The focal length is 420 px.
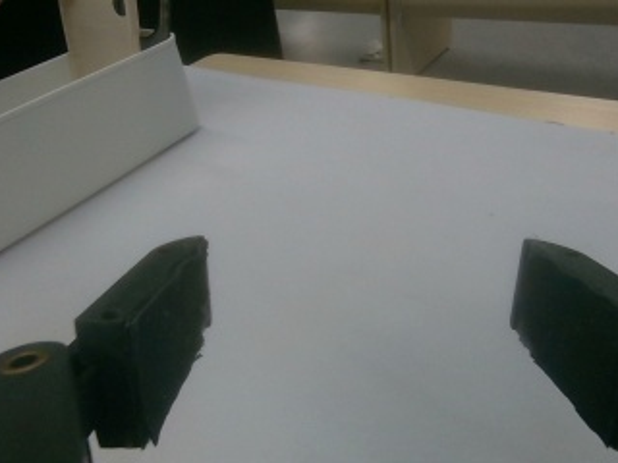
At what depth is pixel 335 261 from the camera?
274mm

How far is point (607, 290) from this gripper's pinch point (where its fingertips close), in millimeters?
57

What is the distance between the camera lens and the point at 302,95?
1.535ft

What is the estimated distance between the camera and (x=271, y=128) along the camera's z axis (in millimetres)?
424

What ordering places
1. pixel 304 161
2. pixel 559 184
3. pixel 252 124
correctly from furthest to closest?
pixel 252 124, pixel 304 161, pixel 559 184

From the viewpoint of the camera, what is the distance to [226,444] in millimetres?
200

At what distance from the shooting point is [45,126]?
0.336 meters

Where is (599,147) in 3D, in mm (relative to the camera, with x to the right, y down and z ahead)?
(216, -63, 303)

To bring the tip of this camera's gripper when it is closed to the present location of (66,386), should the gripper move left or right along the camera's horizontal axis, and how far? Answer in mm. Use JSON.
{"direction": "left", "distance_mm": 45}

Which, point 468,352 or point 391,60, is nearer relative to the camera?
point 468,352

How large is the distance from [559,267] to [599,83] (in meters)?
2.009

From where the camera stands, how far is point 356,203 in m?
0.313

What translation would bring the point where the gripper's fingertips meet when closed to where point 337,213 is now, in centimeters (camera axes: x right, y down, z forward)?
(0.8, -2.0, 19.7)

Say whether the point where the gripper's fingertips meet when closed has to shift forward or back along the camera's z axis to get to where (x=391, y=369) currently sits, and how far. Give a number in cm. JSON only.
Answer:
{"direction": "forward", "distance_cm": 9.9}

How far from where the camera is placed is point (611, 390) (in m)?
0.067

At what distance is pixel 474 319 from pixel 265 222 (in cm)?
16.2

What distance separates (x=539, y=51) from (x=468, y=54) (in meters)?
0.328

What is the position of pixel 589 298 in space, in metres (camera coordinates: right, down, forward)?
(0.049, 0.012, 0.071)

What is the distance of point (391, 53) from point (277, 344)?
71.14 inches

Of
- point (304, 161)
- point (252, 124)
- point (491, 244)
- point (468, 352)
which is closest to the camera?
point (468, 352)

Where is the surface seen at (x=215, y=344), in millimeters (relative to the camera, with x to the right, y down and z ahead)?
(-54, 65, 243)

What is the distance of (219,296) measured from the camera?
0.271 m

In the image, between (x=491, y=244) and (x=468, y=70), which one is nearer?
(x=491, y=244)

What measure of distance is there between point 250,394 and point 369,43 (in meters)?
2.424

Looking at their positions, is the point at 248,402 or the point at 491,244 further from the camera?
the point at 491,244

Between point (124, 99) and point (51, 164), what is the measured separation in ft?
0.272

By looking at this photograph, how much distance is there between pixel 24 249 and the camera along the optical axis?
1.140 feet
